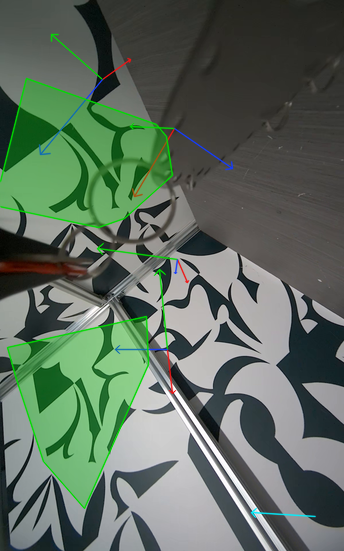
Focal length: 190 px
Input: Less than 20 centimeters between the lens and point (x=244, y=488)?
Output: No.
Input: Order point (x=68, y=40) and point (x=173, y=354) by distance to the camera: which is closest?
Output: point (x=68, y=40)
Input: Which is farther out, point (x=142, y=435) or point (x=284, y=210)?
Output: point (x=142, y=435)
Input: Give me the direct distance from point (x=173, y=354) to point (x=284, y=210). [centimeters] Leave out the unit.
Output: 47.3
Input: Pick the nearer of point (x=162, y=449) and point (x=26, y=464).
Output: point (x=162, y=449)
